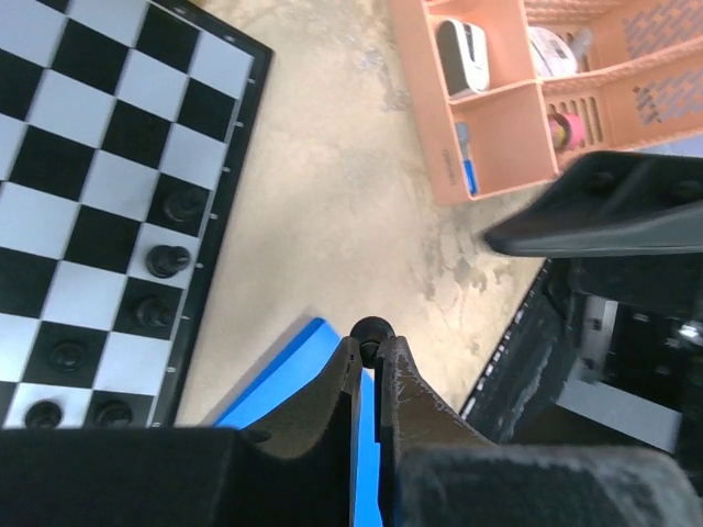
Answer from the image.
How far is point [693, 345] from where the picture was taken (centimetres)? The depth is 17.8 centimetres.
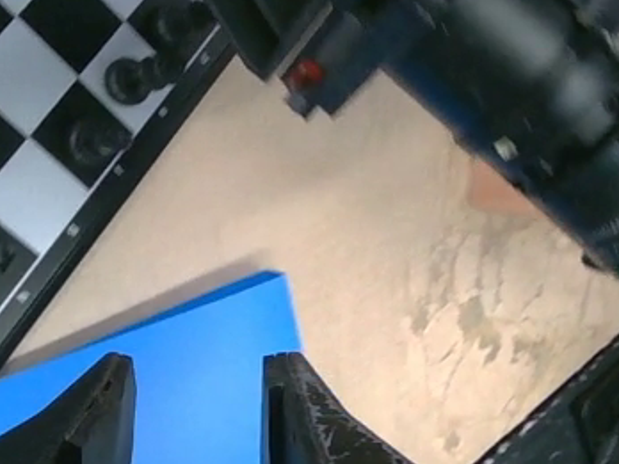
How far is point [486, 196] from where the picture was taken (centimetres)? The depth is 46.2 centimetres.
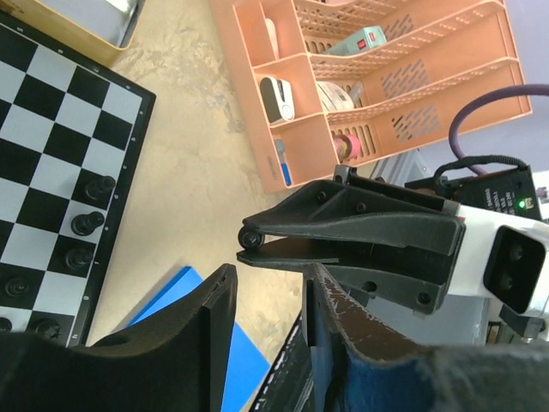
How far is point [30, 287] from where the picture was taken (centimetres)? The depth is 30.0 centimetres.
